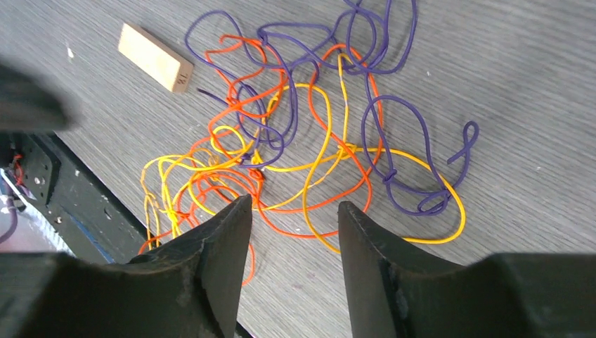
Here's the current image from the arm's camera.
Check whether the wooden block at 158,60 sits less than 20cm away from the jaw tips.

yes

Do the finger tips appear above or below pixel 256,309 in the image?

above

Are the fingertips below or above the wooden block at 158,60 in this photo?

below

